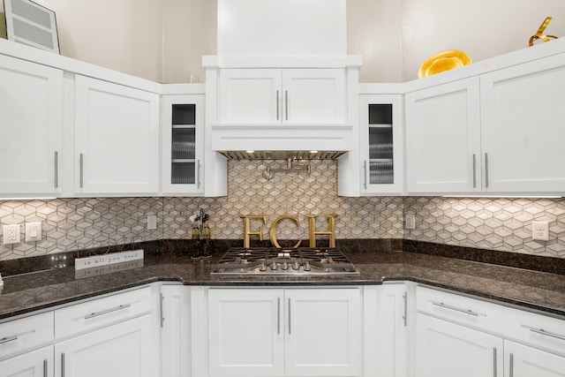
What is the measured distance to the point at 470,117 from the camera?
1.75 m

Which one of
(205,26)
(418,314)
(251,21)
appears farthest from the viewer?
(205,26)

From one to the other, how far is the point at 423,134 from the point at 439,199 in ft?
1.92

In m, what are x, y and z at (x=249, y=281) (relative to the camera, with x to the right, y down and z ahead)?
(-0.19, 0.53, 1.66)

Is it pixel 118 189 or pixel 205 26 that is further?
pixel 205 26

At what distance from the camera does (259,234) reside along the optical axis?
7.84 feet

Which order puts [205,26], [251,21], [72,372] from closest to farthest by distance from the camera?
1. [72,372]
2. [251,21]
3. [205,26]

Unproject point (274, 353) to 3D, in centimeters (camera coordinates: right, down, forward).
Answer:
(-4, 96, 169)

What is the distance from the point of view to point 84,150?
5.69 feet

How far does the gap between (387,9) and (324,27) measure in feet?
2.98

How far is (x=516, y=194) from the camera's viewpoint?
1.62 meters

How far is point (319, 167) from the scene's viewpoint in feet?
7.97

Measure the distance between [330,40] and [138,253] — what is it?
80.8 inches

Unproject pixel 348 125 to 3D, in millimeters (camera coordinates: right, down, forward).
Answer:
(422, -402, 1857)

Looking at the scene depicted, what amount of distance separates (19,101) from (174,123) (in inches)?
33.3

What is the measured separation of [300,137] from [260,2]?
103cm

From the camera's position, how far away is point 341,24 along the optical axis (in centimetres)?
201

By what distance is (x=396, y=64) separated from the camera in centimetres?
251

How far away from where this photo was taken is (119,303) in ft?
5.18

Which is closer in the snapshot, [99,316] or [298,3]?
[99,316]

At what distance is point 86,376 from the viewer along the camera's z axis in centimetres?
147

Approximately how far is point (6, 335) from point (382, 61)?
2959 mm
